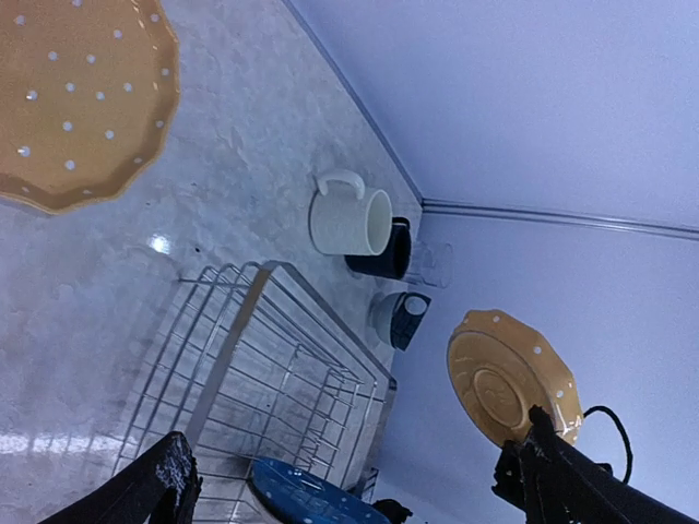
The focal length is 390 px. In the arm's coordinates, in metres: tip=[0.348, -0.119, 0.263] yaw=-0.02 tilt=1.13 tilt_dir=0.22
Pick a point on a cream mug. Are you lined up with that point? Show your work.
Cream mug: pixel (353, 215)
Spot straight below the gripper: (27, 305)
Error right in the image: about 0.374 m
Error up in the image: about 0.015 m
Image right, in the arm's axes = (cos(yaw), sin(yaw)) = (cos(-0.02), sin(-0.02)) = (1.000, -0.020)
Image up, in the arm's axes = (-sin(yaw), cos(yaw)) = (0.020, 1.000)
Move = error right * image right + error up * image up = 0.374 * (1.000, -0.020) + 0.015 * (0.020, 1.000) = (0.374, 0.008) m
New position = tip + move = (0.348, -0.119) + (0.374, 0.008) = (0.722, -0.111) m
Distance to move = sqrt(0.374^2 + 0.008^2) = 0.374 m
Lined up (within 0.02 m)? 0.374 >= 0.02, so no
